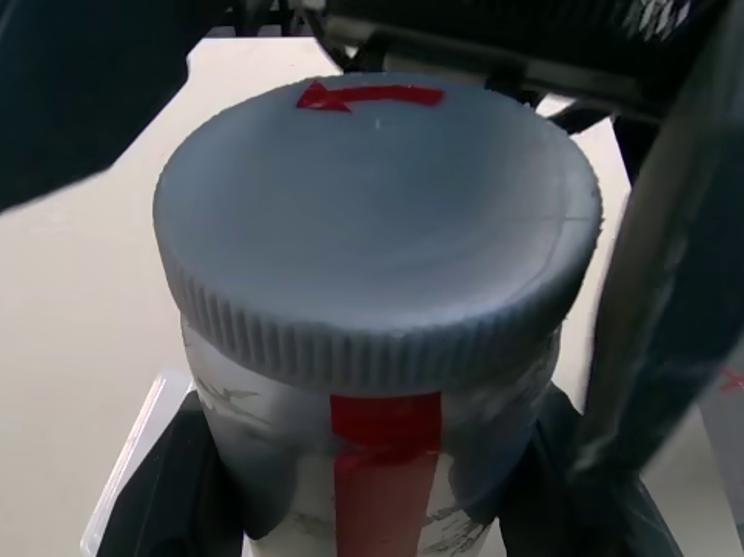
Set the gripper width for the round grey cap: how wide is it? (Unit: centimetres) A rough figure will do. 5 cm
